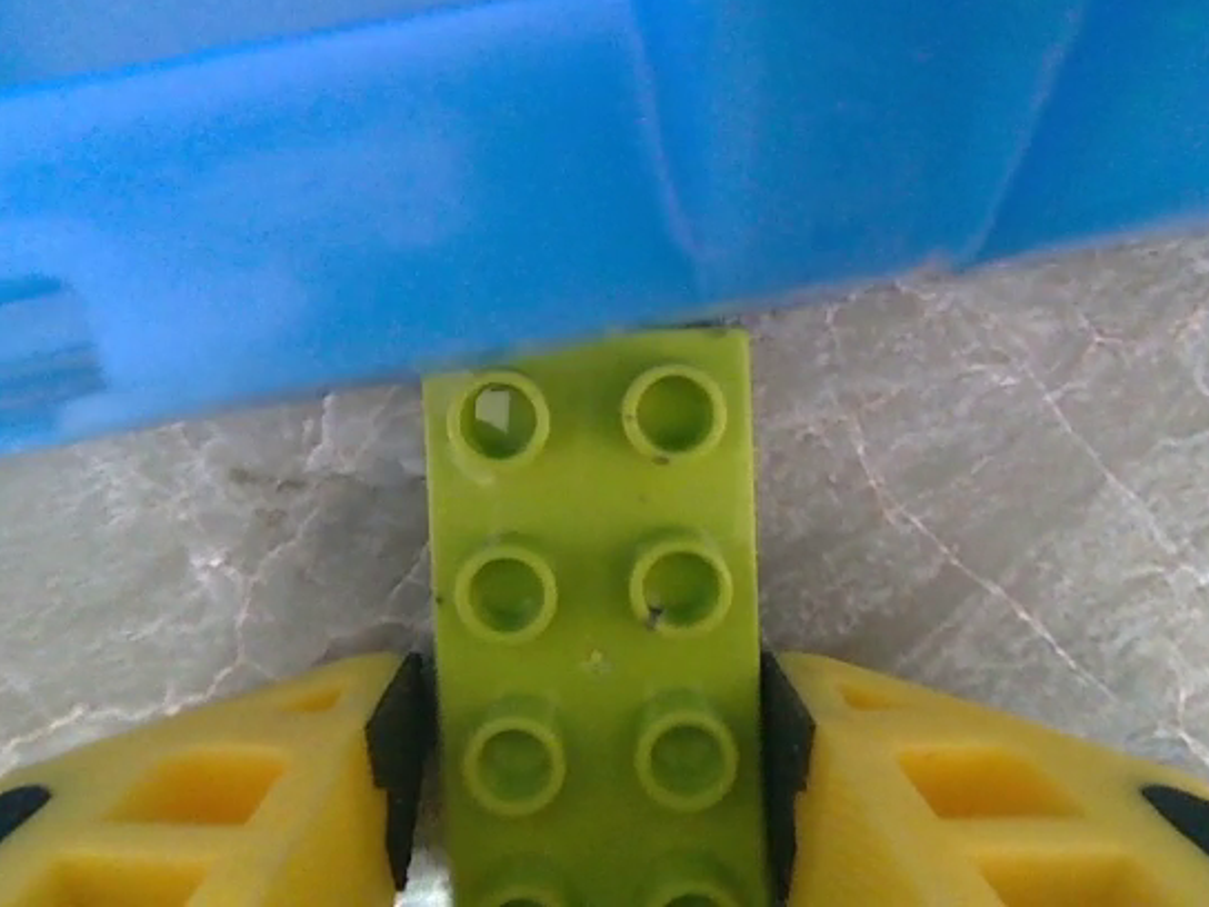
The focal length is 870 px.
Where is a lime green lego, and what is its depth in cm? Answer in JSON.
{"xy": [587, 467], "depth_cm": 8.1}
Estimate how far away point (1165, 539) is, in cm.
9.3
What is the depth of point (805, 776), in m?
0.074
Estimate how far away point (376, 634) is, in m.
0.094
